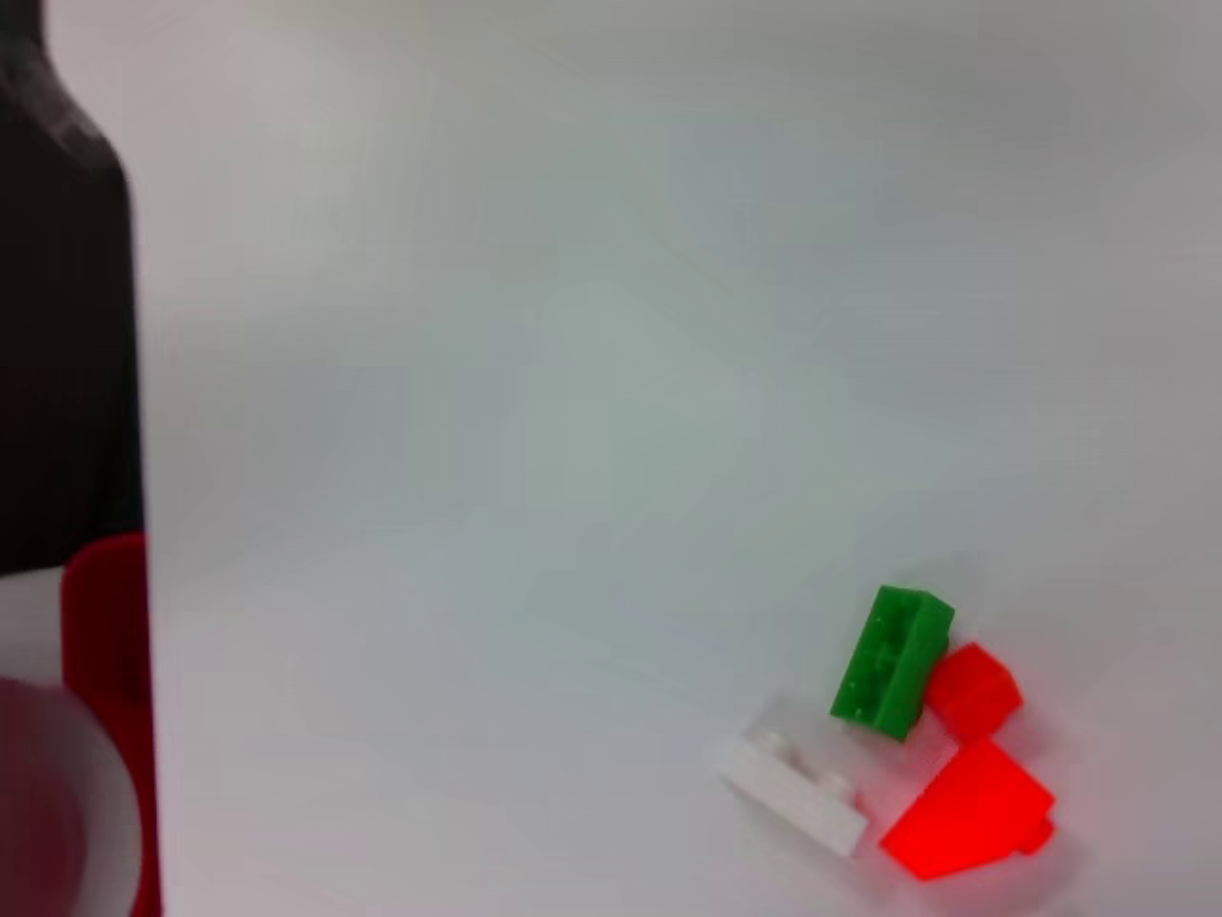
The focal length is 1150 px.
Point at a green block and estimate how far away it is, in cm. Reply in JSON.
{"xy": [905, 631], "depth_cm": 25.4}
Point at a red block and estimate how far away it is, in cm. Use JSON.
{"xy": [982, 812], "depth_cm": 24.3}
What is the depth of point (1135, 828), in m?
0.25
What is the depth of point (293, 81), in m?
0.32
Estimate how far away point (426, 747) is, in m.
0.27
